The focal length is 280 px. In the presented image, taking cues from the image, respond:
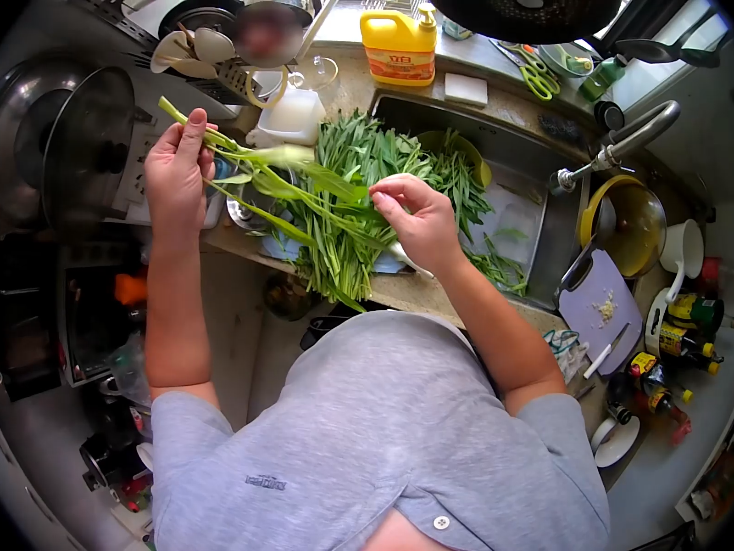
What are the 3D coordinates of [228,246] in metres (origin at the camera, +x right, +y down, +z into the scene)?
(-0.337, -0.070, 0.627)

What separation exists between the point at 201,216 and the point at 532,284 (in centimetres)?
81.2

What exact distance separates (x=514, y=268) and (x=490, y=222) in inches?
6.09

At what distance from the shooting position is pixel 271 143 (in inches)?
22.92

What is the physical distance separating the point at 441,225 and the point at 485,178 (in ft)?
1.563

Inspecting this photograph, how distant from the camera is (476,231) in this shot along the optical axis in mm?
766

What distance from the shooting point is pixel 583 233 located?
519 mm

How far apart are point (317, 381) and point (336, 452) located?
0.337ft

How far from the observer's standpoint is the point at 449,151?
26.93 inches

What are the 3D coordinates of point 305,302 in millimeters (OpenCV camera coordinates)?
(-270, 118, 1219)

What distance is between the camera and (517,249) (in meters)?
0.731

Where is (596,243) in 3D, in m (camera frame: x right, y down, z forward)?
(0.538, -0.073, 0.497)

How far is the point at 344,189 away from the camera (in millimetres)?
278

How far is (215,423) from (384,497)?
0.216m

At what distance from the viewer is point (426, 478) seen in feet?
0.551

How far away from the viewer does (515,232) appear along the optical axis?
2.380 feet

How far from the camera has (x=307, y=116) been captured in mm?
503

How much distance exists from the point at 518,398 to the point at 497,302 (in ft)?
0.471
